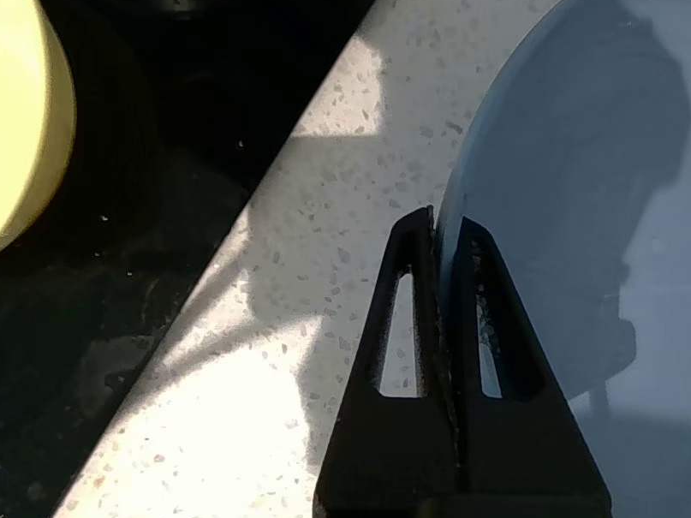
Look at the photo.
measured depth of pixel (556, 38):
0.147 m
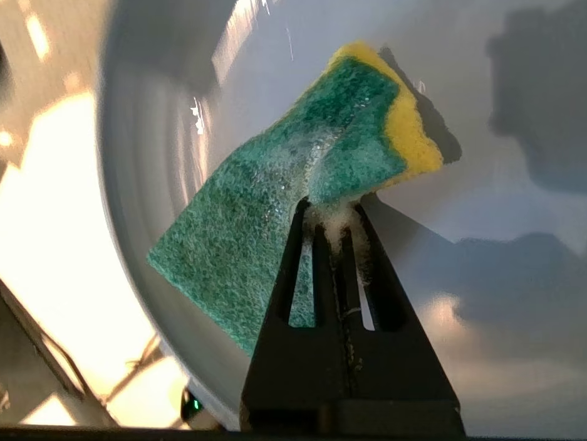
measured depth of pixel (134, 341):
0.357 m
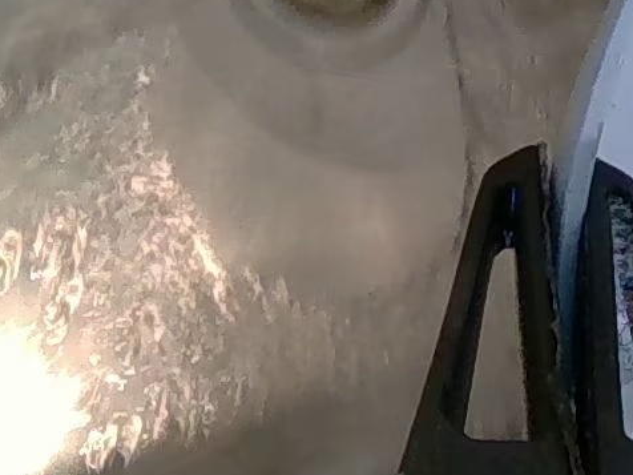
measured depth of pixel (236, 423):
0.406 m
